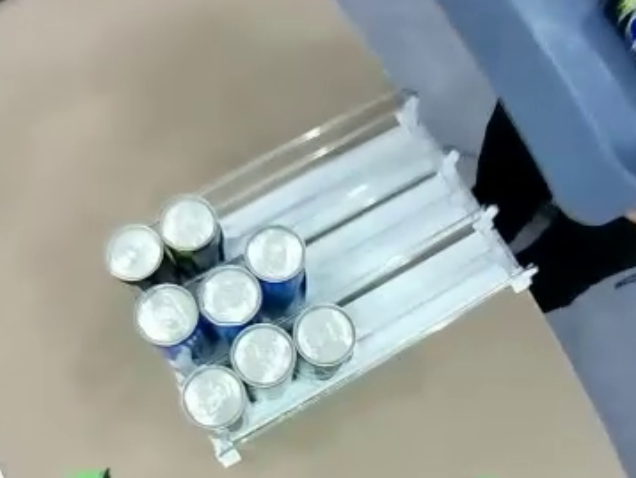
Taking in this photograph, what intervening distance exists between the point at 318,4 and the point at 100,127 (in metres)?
0.32

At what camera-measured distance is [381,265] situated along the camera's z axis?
67.5 centimetres

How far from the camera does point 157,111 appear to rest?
72.8cm

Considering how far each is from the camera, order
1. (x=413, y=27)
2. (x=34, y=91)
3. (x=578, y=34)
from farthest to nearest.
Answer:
(x=413, y=27) > (x=34, y=91) > (x=578, y=34)

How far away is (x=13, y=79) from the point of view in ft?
2.42

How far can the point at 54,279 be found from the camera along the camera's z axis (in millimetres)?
657

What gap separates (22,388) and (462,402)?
46.7 centimetres

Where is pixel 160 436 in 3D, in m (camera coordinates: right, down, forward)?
(-0.158, 0.197, 0.609)

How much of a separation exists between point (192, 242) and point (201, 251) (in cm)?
1.3

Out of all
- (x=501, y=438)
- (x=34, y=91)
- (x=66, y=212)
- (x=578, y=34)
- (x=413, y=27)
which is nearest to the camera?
(x=578, y=34)

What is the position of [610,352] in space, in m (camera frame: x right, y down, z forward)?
(0.797, 0.289, 1.594)

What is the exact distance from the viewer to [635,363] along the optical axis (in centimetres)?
158.9

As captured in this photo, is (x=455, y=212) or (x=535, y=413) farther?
(x=455, y=212)

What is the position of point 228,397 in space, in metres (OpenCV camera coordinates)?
(-0.070, 0.124, 0.489)

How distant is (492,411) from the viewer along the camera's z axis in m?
0.63

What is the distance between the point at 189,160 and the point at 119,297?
0.566 ft

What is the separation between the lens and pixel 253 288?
20.42 inches

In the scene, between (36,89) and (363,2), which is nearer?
(36,89)

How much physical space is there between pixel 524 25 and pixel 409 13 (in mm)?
1584

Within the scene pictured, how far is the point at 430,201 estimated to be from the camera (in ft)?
2.31

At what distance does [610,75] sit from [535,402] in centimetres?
34.5

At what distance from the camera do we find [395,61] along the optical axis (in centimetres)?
182.1

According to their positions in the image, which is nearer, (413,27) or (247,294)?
(247,294)
